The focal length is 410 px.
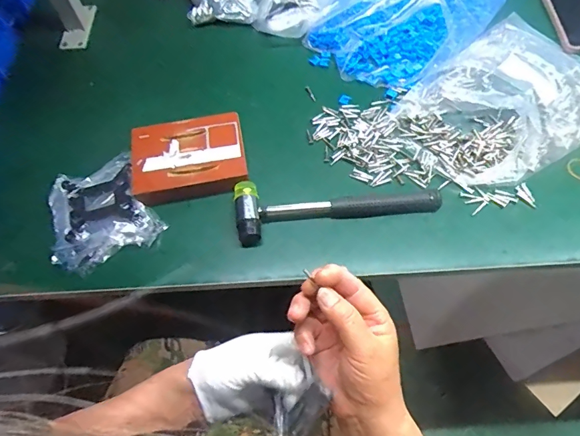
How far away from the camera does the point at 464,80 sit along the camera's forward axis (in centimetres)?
58.5

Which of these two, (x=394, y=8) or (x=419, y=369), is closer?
(x=394, y=8)

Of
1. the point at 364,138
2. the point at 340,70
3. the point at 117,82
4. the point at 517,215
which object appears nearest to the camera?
the point at 517,215

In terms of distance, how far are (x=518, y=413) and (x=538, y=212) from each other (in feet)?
2.690

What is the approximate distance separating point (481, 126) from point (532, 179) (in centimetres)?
9.9

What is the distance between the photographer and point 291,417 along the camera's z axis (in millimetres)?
373

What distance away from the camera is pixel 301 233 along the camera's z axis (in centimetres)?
50.0

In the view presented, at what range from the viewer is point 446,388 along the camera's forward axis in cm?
114.8

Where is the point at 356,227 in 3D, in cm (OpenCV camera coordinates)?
(8.0, 1.2, 50.1)

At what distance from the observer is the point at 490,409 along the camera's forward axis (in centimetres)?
110.3

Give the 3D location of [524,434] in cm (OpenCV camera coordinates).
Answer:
(60.0, 55.4, 105.9)

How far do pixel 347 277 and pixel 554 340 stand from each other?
29.43 inches

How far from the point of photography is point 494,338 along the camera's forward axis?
86.5cm

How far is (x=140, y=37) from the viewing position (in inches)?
28.10

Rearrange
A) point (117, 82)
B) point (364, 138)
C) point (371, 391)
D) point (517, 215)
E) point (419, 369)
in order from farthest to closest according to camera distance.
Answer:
point (419, 369) > point (117, 82) > point (364, 138) > point (517, 215) > point (371, 391)

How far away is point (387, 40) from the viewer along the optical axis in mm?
637

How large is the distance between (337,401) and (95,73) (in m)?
0.677

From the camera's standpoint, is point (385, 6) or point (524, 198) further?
point (385, 6)

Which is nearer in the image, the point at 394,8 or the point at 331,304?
the point at 331,304

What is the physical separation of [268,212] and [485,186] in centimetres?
27.0

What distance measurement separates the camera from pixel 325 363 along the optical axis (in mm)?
386

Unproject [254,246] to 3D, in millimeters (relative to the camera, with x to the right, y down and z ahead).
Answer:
(-42, 34, 501)

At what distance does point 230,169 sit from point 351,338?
0.265 m
